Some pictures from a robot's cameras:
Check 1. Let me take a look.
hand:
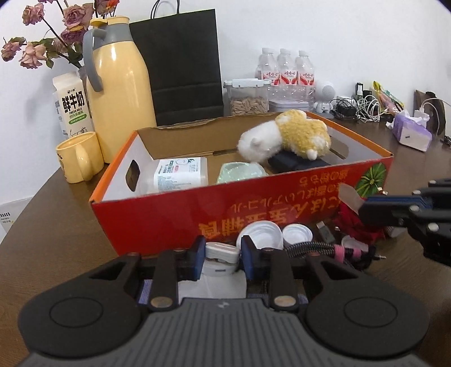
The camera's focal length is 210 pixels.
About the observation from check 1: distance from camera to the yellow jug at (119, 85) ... 32 cm
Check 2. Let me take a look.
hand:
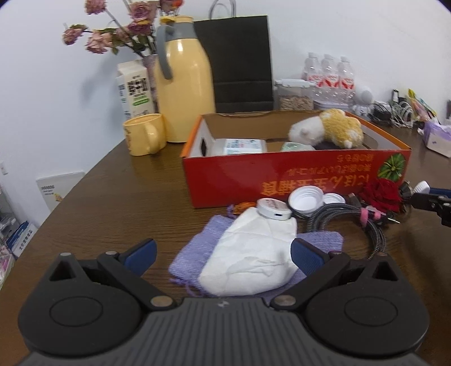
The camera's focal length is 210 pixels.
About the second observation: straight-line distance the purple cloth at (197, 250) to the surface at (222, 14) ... 70 cm
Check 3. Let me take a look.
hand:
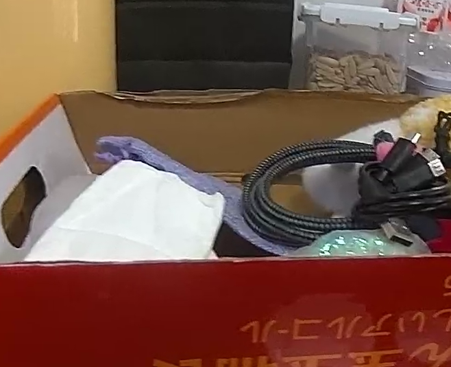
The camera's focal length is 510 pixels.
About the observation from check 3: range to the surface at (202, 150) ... 37 cm
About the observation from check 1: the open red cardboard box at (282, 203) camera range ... 18 cm
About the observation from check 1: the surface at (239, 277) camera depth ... 15 cm
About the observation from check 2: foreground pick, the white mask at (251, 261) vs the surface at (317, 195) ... the white mask at (251, 261)
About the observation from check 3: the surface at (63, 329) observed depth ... 15 cm
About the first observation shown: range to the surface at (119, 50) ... 30 cm
